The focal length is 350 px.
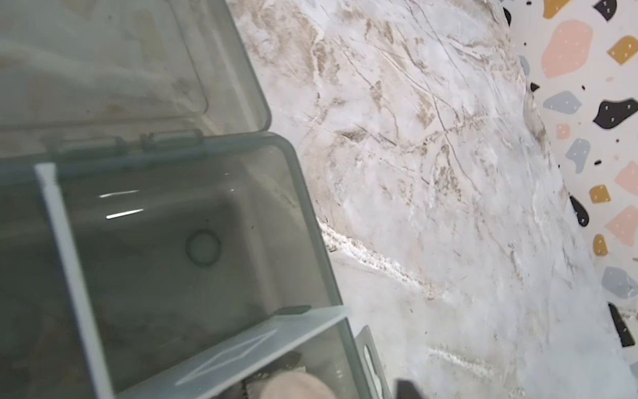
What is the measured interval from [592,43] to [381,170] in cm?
36.9

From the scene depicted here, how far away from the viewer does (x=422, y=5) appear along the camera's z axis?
1.002 feet

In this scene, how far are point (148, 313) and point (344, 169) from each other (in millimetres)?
124

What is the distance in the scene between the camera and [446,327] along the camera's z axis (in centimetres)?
22.6

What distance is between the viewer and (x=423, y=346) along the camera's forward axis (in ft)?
0.69

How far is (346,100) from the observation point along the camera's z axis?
22.3 cm

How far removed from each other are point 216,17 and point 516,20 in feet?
1.46

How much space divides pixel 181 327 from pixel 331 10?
20.4 cm

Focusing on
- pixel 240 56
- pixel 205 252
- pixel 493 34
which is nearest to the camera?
pixel 205 252

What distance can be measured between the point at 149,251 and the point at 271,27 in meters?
0.14

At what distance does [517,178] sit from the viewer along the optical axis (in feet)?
1.09

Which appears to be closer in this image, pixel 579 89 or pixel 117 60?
pixel 117 60

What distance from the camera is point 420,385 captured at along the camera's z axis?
7.94 inches

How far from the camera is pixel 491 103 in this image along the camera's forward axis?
337mm

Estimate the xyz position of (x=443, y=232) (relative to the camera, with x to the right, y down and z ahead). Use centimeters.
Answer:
(8.8, 2.3, 24.8)

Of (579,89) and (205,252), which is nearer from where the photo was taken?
(205,252)

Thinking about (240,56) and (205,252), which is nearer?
(205,252)

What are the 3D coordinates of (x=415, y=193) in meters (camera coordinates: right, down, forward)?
(0.066, -0.003, 0.240)

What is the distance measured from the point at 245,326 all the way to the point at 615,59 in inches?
19.21

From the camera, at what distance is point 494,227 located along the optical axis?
0.29m

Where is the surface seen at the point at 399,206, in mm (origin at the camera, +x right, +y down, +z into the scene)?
(53, 5, 228)

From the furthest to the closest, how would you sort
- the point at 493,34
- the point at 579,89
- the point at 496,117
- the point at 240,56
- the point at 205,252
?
the point at 579,89
the point at 493,34
the point at 496,117
the point at 240,56
the point at 205,252

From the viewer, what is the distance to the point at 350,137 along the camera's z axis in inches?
8.54
